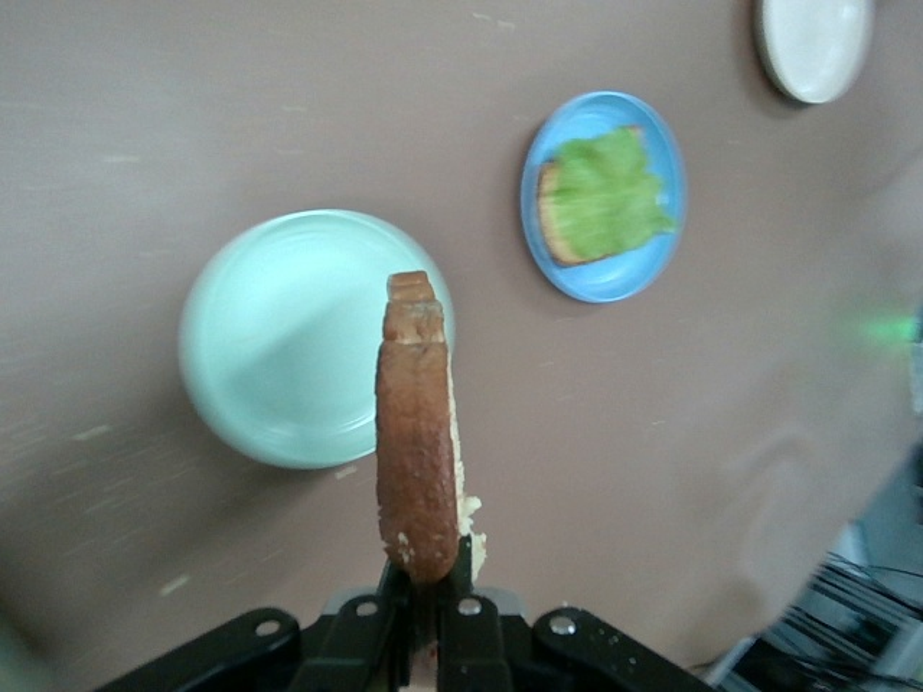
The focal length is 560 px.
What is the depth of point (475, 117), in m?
0.487
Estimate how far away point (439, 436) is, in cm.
12.4
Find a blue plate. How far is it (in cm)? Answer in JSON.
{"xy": [616, 277], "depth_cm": 57.0}
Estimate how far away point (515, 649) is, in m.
0.109
